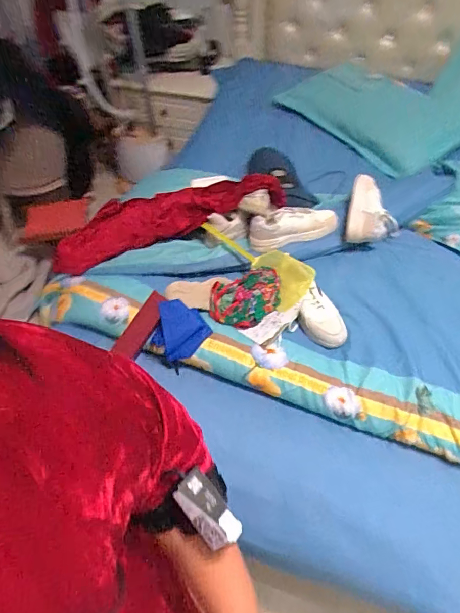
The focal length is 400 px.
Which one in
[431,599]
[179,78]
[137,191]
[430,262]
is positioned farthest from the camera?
[179,78]

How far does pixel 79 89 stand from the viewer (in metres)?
2.166

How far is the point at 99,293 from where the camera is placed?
1.057m

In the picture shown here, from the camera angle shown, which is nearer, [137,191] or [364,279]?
[364,279]

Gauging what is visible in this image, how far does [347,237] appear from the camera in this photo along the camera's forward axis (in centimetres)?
117.3

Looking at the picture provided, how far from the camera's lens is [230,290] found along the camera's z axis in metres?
1.004

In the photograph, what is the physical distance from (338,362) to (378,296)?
0.307 meters

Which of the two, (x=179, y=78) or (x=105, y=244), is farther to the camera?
(x=179, y=78)

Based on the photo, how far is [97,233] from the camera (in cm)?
122.1

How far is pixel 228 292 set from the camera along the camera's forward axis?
3.292 feet

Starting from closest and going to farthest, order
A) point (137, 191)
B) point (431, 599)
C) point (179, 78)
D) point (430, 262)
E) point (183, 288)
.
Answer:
point (431, 599) → point (183, 288) → point (430, 262) → point (137, 191) → point (179, 78)

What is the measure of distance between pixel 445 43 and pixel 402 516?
2.439 meters

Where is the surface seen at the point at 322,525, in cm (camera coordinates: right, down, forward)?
(18.7, 44.2, 81.1)

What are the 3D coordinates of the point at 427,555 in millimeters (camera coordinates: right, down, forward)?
(375, 472, 762)

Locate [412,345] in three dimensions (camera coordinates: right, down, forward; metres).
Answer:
(0.484, 0.104, 1.069)

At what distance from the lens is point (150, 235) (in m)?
1.156

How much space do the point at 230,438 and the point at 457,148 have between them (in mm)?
1518

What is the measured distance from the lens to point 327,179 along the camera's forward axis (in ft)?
5.008

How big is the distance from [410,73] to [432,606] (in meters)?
2.409

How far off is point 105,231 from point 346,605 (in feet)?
4.085

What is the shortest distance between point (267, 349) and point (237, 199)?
457 mm

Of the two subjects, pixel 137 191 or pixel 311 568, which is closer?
pixel 311 568

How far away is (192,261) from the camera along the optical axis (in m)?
1.095
